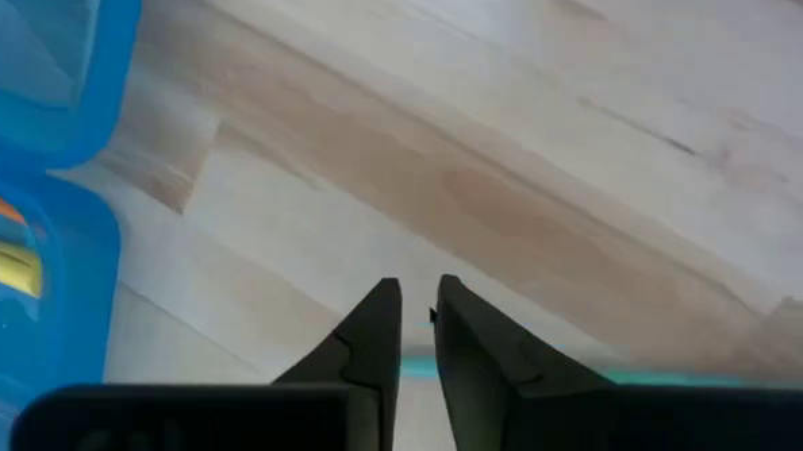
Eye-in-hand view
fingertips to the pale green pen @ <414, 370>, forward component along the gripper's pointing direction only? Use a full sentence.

The pale green pen @ <414, 370> lies ahead of the gripper tips, along the gripper axis, by 3.9 centimeters.

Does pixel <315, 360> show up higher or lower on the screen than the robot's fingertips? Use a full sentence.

Pixel <315, 360> is lower in the picture.

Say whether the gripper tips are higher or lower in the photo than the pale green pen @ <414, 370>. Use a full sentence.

In the photo, the gripper tips appear higher than the pale green pen @ <414, 370>.

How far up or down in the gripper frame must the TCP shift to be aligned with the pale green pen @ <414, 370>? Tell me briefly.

It's 5.4 centimeters down.

